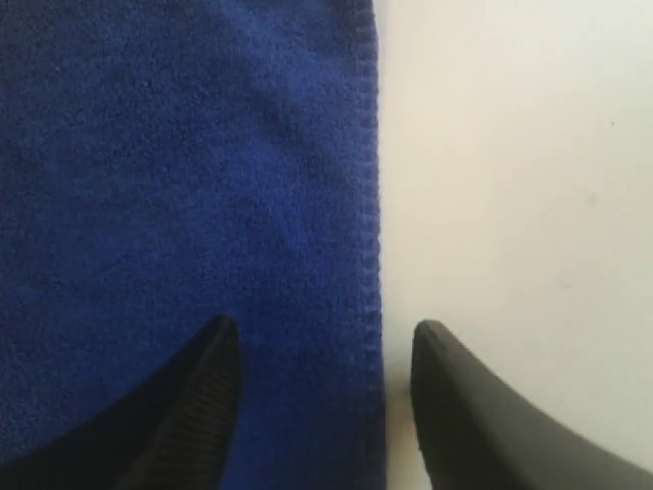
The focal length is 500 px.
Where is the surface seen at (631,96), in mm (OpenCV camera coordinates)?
(85, -35, 140)

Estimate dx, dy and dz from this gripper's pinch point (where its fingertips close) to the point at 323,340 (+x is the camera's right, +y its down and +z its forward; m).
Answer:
(0.000, -0.003, 0.006)

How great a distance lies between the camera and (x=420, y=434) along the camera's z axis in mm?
109

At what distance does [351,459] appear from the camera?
0.396 feet

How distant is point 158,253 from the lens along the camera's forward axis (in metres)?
0.131

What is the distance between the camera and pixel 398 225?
0.439 feet

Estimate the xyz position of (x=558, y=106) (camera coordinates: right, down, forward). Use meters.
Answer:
(0.064, -0.032, 0.140)

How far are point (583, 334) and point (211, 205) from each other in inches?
3.98

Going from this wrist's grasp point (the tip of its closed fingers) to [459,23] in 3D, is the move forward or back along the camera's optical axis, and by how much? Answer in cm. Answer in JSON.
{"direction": "forward", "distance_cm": 2.5}

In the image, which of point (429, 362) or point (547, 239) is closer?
point (429, 362)

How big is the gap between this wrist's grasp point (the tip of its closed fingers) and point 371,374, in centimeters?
1.4

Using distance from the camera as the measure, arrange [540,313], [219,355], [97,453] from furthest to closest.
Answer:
[540,313] > [219,355] > [97,453]

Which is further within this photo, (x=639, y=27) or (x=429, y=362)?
(x=639, y=27)

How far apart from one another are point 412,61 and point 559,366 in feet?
0.294

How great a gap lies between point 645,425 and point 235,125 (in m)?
0.129

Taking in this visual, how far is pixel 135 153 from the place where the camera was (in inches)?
5.39

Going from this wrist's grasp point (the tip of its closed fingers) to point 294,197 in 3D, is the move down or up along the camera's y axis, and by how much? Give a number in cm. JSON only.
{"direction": "up", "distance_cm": 3.9}

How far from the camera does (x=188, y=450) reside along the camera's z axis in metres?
0.081

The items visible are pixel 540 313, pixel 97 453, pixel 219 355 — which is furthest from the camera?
pixel 540 313

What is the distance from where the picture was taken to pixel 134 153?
0.137 meters

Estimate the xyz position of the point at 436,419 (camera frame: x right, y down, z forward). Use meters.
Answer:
(0.022, 0.038, 0.098)

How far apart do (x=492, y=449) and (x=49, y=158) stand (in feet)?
0.419

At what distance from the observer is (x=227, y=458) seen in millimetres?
109

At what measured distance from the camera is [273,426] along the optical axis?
12.3 cm

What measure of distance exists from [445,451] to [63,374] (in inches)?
3.65

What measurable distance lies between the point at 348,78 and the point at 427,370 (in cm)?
8.1
